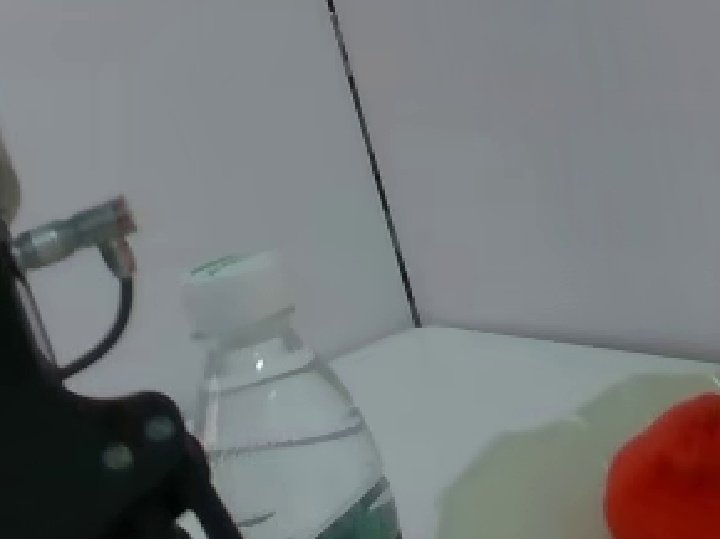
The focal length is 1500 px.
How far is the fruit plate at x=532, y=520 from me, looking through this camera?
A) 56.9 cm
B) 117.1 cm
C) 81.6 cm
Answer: A
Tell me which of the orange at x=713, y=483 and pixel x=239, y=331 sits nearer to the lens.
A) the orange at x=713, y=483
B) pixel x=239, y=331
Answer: B
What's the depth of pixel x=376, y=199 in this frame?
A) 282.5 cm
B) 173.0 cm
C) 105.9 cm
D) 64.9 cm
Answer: C
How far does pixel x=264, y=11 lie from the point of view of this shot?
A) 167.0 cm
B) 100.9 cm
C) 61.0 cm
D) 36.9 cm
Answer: B
